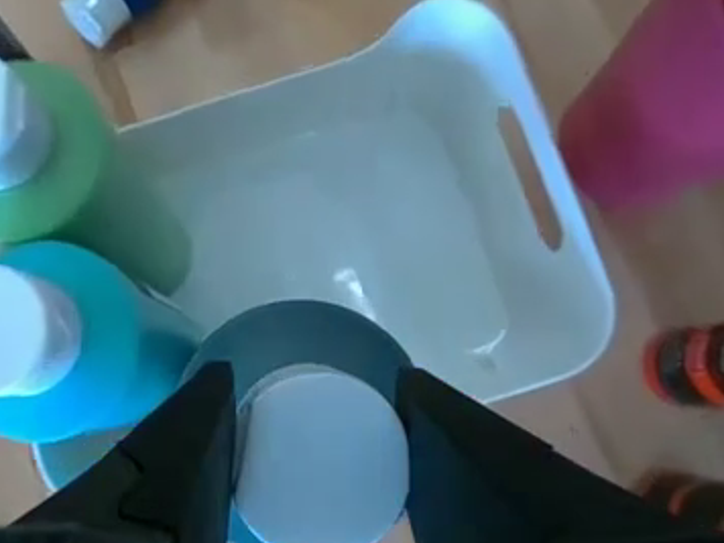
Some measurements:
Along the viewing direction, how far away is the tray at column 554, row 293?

Maybe 10.3 in.

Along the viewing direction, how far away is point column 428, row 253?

Maybe 12.0 in.

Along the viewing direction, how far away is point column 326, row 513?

Maybe 3.6 in.

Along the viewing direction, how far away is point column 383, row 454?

Maybe 3.7 in.

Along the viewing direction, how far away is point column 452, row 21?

Maybe 9.6 in.

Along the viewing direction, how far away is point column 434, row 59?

Maybe 10.5 in.

